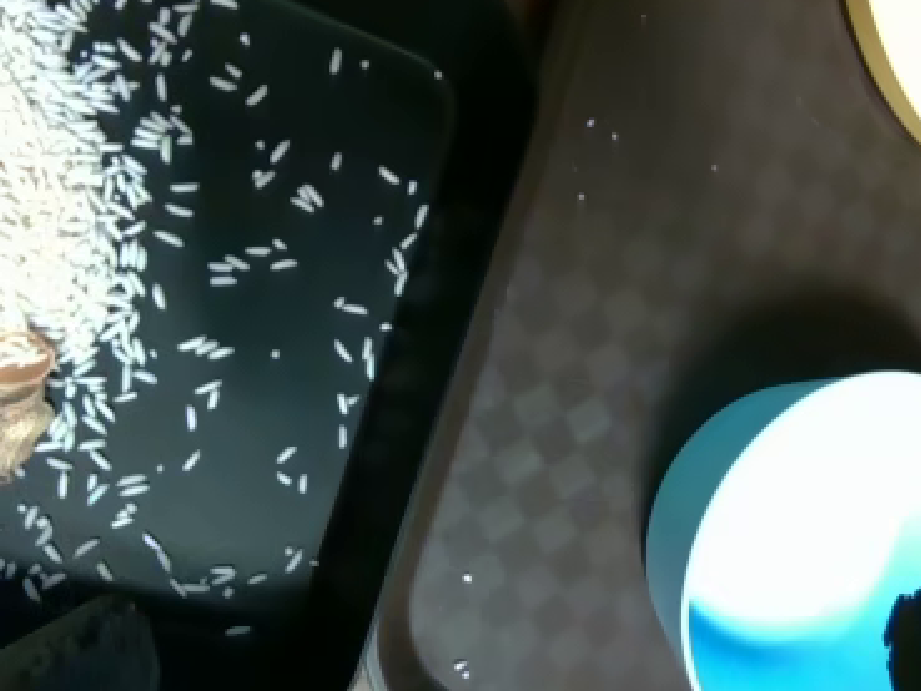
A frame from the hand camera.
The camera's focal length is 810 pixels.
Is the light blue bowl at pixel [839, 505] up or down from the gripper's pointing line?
down
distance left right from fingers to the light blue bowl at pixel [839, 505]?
right 11.0 cm
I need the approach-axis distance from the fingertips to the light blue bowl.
15.1 cm
